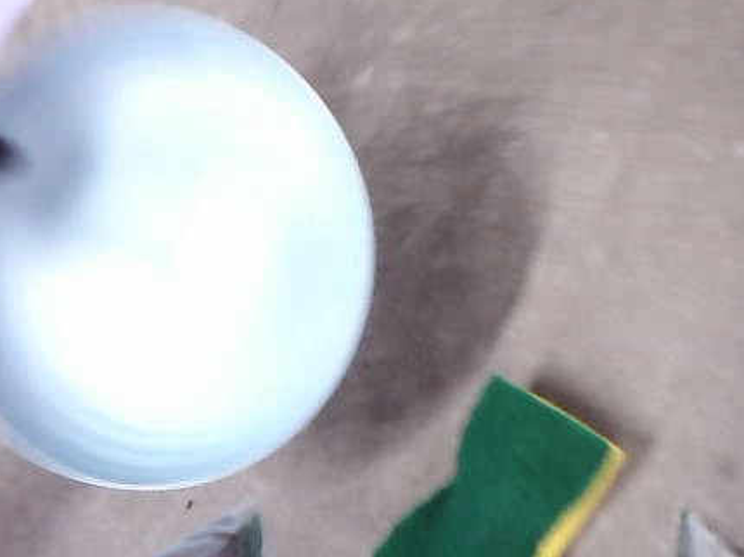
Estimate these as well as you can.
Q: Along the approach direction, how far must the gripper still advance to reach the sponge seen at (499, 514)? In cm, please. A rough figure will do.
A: 16
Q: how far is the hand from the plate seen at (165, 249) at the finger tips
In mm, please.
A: 235
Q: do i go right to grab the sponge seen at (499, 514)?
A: Yes.
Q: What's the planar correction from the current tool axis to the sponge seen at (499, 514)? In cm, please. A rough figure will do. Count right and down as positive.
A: 1, 9
